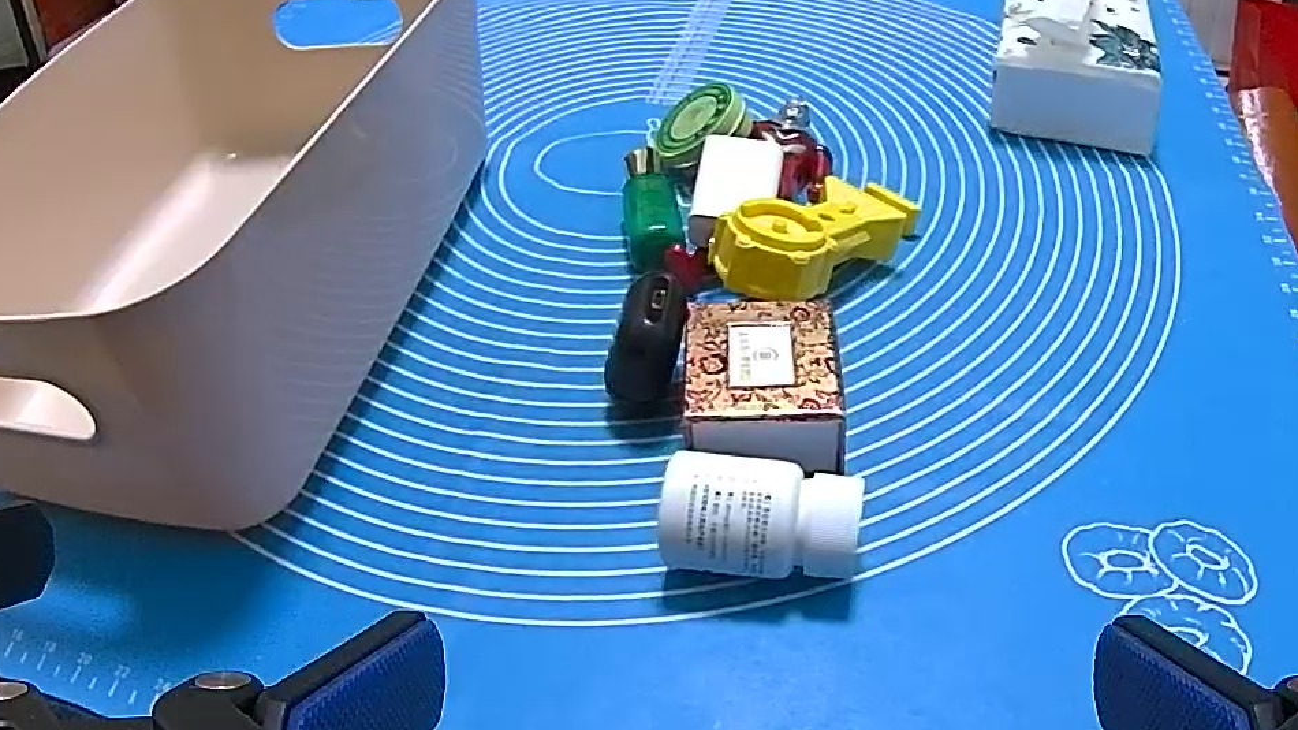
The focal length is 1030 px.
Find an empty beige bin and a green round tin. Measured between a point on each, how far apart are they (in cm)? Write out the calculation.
Empty beige bin: at (149, 249), depth ~ 46.1 cm
Green round tin: at (700, 112), depth ~ 49.0 cm
Difference across the image ~ 29.6 cm
Depth difference = 49.0 - 46.1 = 2.9 cm
Total distance = sqrt(difference across the image**2 + depth difference**2) = sqrt(29.6**2 + 2.9**2) = 29.7 cm
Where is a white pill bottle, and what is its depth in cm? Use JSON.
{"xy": [760, 516], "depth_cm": 31.0}
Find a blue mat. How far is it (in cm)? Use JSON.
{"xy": [1039, 279], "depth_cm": 44.8}
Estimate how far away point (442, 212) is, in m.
0.435
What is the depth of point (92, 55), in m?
0.406
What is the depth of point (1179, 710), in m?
0.107
